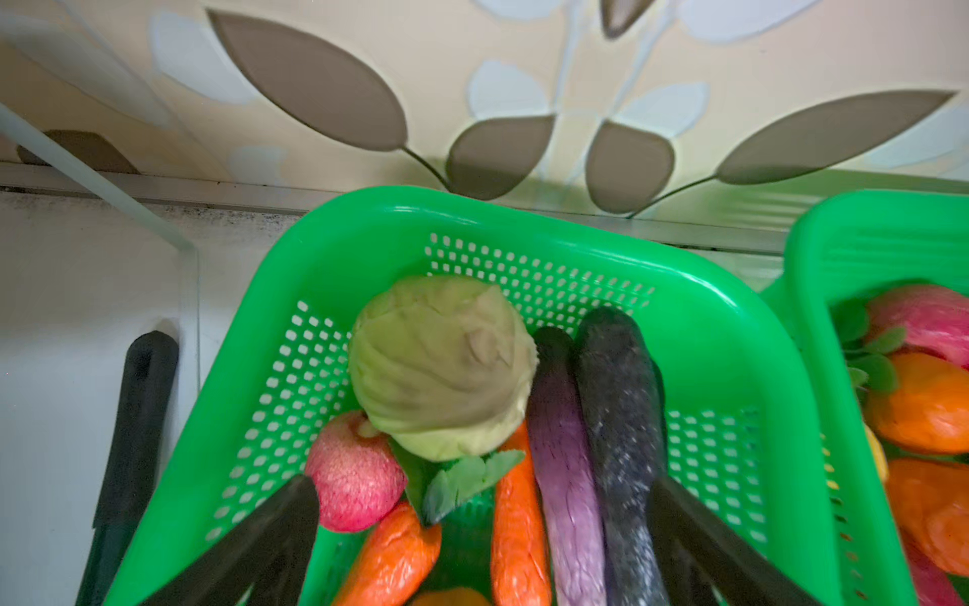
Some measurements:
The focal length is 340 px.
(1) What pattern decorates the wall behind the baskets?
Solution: The wall has a pattern of brown and whitish leaves on a beige background.
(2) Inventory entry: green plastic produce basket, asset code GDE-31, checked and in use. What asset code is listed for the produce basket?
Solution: The asset code listed for the produce basket is GDE-31.
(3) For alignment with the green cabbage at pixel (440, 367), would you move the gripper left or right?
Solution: Left.
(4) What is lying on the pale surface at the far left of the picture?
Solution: It is a long, thin object with a black handle.
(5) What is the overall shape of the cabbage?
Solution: Round, like a ball
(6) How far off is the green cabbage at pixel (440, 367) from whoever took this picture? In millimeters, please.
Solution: 150 mm.
